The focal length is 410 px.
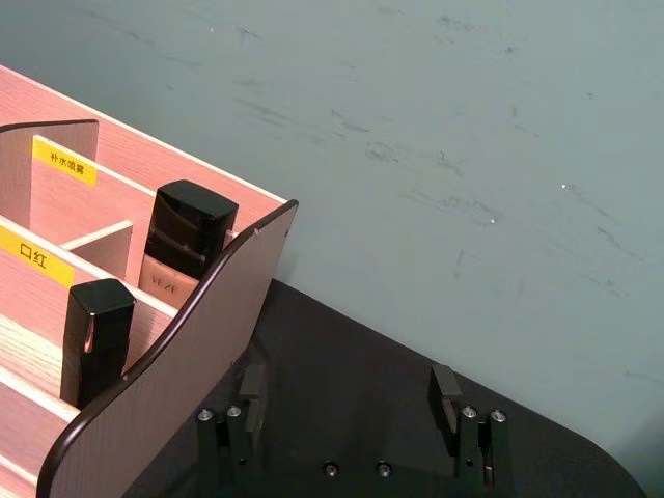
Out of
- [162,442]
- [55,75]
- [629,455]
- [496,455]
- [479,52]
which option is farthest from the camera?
[55,75]

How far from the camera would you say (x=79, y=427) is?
0.142 meters

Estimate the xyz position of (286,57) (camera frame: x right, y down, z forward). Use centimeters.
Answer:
(-3.9, -17.7, 37.5)

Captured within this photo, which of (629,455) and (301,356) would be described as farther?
(629,455)

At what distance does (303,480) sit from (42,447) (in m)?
0.123

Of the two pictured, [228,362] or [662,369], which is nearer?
[228,362]

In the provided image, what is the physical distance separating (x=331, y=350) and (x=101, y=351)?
229mm

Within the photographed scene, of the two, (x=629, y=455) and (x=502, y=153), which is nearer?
(x=502, y=153)

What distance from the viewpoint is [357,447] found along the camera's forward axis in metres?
0.295

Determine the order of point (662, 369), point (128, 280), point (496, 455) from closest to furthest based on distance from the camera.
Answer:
point (496, 455) < point (128, 280) < point (662, 369)

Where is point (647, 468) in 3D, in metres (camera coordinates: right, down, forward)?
(0.316, 0.218, 0.404)

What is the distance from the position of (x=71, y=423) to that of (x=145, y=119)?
1.233 ft

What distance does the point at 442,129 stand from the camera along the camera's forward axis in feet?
1.170

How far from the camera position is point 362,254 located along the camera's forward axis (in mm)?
418

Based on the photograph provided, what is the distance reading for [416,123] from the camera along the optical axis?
1.186 feet

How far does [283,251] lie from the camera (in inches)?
17.42

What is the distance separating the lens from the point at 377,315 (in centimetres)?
43.6

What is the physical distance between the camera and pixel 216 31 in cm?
38.6

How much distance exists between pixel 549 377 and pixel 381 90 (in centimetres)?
32.2

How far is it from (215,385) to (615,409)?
379 mm

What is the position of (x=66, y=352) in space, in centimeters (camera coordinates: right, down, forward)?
(-11.0, 4.3, 17.0)

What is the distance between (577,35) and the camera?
0.307m

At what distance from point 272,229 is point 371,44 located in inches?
8.07
